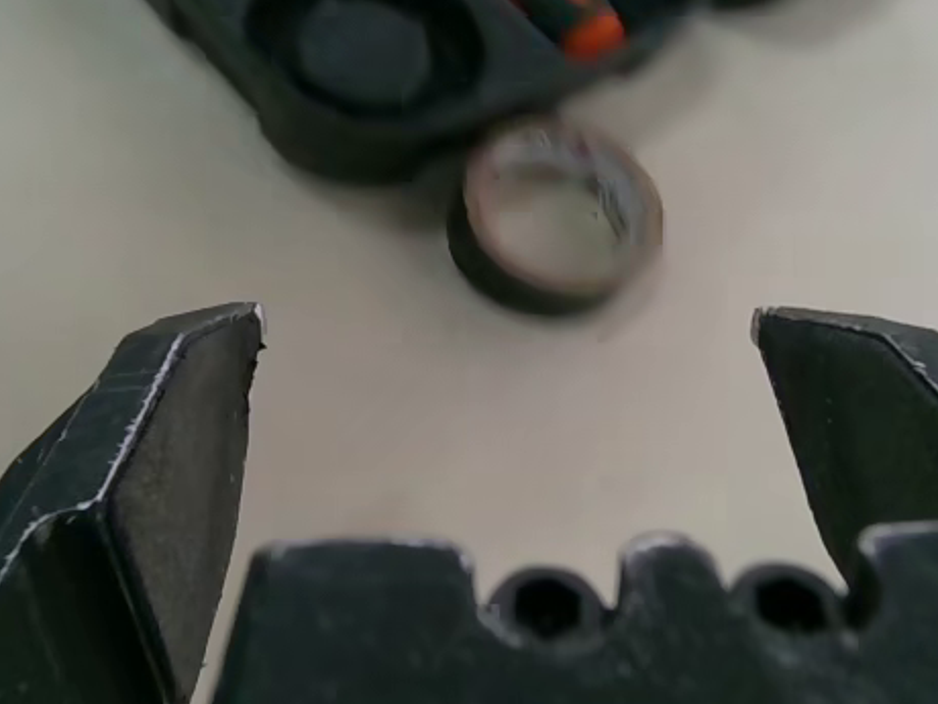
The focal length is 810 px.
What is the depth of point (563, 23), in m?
0.214
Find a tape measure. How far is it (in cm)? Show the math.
Position in the image: (555, 217)
Opposite edges: (461, 189), (655, 253)
Span in the image = √((655 − 461)² + (253 − 189)²) = 204 px
True span ≈ 5.2 cm
Distance = focal length × true span ÷ span in the image = 810 × 5.2 ÷ 204 = 20.6 cm
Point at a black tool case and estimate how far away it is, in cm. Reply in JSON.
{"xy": [374, 49], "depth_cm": 19.8}
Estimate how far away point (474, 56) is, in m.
0.202
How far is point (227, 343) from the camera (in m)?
0.088
